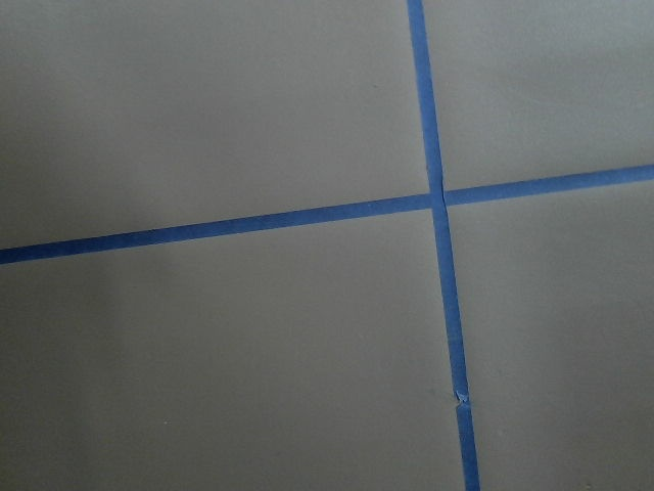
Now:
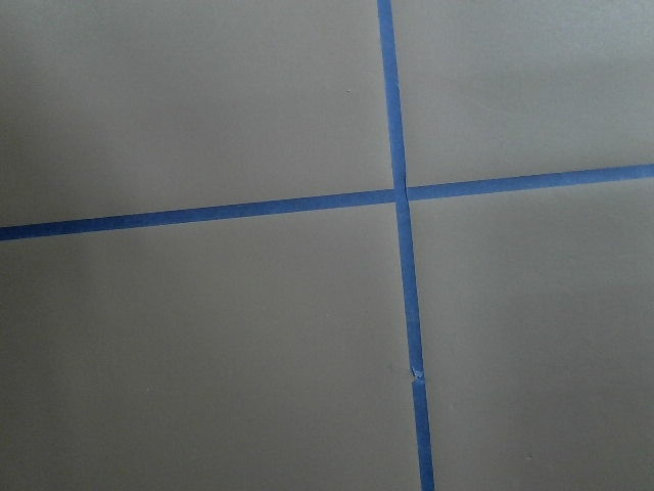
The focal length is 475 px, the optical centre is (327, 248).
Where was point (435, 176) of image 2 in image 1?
[476, 177]
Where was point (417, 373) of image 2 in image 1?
[461, 397]
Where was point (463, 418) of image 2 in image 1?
[514, 445]
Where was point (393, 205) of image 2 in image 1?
[430, 211]
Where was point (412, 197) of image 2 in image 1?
[450, 202]
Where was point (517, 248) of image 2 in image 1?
[570, 254]
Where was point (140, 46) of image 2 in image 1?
[143, 45]
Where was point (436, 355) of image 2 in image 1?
[482, 376]
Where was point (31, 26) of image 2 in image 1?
[23, 28]
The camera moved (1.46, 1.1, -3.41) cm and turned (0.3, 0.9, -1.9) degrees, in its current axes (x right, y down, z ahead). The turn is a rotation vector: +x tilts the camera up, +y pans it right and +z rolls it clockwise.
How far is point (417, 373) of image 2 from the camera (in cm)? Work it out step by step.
Same point in image 1: (461, 397)
Lens distortion: small
Without the rotation = (461, 397) rotated by (-0.3, -0.9, 1.9) degrees = (448, 403)
Disparity in x = 448 − 417 = 31 px
Pixels from centre = 448 − 327 = 121 px
Depth = (focal length × move right − pixels from centre × move ahead) / disparity = (475 × 1.46 − 121 × (-3.41)) / 31 = (693.5 − (-412.61)) / 31 = 1106.11 / 31 = 35.7 cm
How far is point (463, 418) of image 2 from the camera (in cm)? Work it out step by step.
Same point in image 1: (514, 445)
Lens distortion: small
Without the rotation = (514, 445) rotated by (-0.3, -0.9, 1.9) degrees = (499, 453)
Disparity in x = 499 − 463 = 36 px
Pixels from centre = 499 − 327 = 172 px
Depth = (focal length × move right − pixels from centre × move ahead) / disparity = (475 × 1.46 − 172 × (-3.41)) / 36 = (693.5 − (-586.52)) / 36 = 1280.02 / 36 = 35.6 cm
